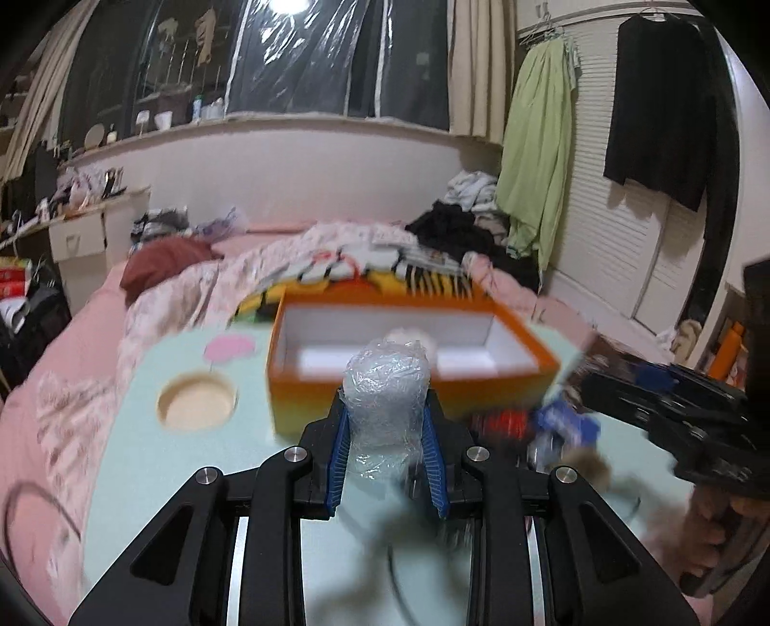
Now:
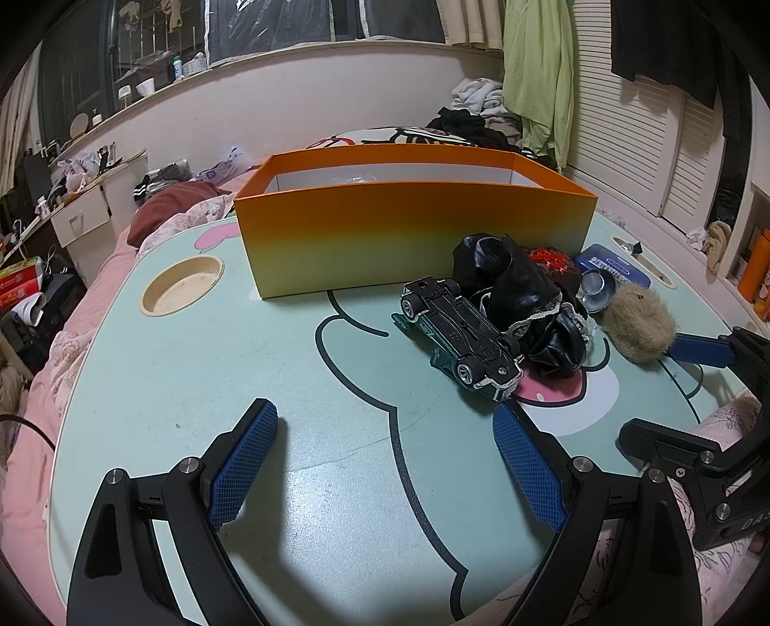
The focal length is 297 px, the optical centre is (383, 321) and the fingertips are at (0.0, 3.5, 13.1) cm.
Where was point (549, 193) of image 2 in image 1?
[516, 378]
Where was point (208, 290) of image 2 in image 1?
[224, 421]
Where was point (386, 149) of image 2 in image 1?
[391, 300]
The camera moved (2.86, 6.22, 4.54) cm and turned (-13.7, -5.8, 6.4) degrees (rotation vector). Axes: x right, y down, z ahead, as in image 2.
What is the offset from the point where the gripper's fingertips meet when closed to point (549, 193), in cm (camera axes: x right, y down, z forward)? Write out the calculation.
Match in image 1: (516, 378)
Lens distortion: too large to triangulate
Depth: about 15.3 cm
Right of the camera: about 10.5 cm
Down from the camera: about -8.1 cm
Offset = (right, down, depth) - fingertips = (10.5, -8.1, 15.3) - (0.0, 3.5, 13.1) = (10.5, -11.6, 2.2) cm
Between the fingers? no
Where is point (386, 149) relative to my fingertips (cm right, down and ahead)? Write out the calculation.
Match in image 1: (391, 300)
Lens distortion: too large to triangulate
Depth: about 23.5 cm
Right of the camera: about 0.2 cm
Down from the camera: about -15.5 cm
Offset = (right, down, depth) - fingertips = (0.2, -15.5, 23.5) - (0.0, 3.5, 13.1) = (0.2, -19.0, 10.4) cm
Between the fingers? no
